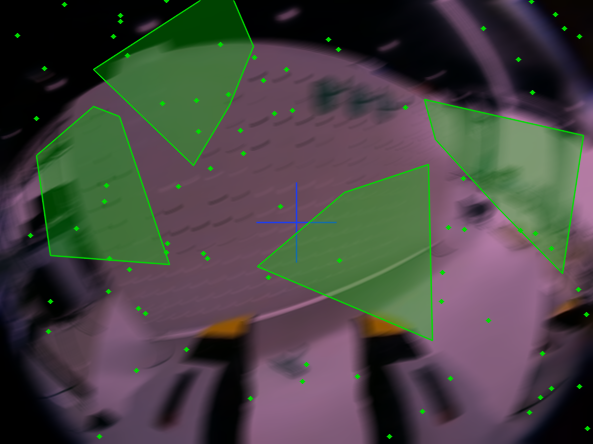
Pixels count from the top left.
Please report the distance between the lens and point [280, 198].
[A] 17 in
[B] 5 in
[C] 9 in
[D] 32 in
C
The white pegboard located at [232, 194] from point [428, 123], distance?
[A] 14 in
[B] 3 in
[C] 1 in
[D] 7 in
A
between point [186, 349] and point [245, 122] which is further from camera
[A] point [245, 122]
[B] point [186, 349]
B
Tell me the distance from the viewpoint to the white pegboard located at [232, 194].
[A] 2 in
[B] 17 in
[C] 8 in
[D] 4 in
C
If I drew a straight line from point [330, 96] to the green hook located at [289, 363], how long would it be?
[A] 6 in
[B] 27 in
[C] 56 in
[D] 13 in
D
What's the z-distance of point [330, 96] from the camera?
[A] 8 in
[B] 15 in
A
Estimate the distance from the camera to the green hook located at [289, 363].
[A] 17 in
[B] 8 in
B
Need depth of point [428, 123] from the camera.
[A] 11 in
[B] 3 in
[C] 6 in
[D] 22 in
A
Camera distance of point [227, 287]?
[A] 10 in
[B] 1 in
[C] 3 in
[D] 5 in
A
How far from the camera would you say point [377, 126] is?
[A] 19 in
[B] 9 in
B
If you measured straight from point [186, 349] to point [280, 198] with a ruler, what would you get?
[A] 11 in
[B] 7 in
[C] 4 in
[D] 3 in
A
